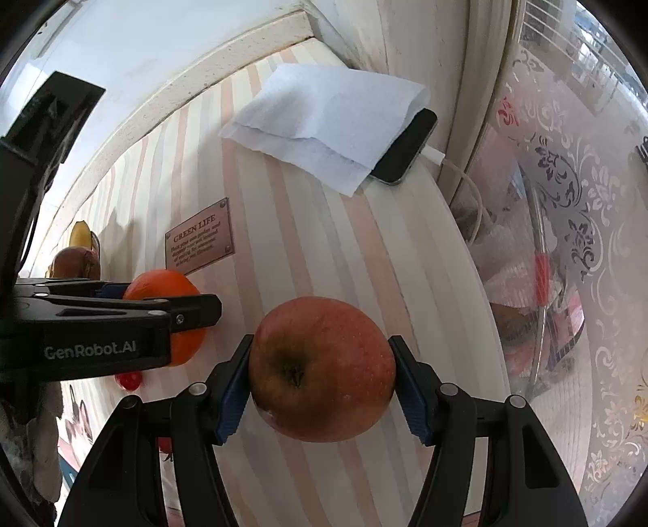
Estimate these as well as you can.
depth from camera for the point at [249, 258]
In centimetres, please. Roughly 16.0 centimetres.
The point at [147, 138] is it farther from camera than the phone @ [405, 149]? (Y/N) Y.
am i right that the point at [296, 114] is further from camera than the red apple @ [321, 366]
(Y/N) Y.
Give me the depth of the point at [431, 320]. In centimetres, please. Roughly 12.5 centimetres.
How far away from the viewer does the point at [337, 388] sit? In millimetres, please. Roughly 70 millimetres.
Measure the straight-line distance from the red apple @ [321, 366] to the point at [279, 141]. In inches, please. Roughly 6.0 inches.
